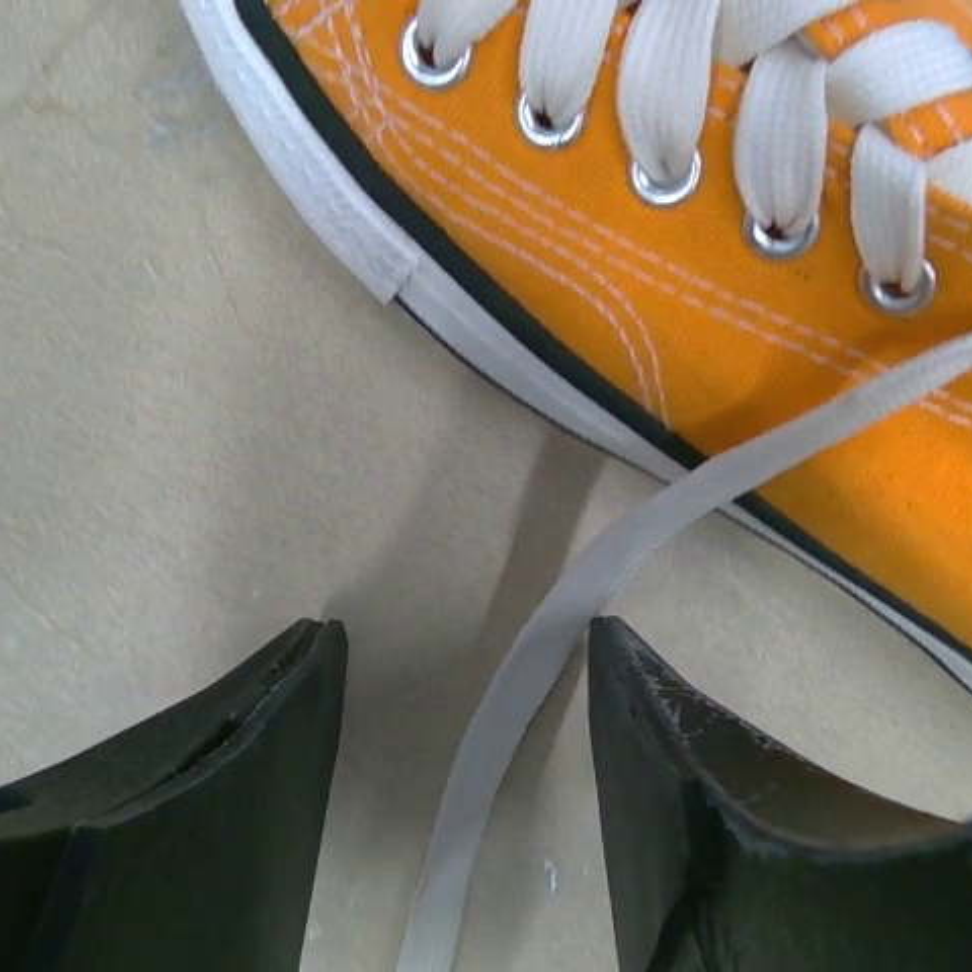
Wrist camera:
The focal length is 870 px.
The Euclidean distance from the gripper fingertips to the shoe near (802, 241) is 8 cm.
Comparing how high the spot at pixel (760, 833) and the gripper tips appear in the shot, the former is lower.
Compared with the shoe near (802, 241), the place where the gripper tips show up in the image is lower.
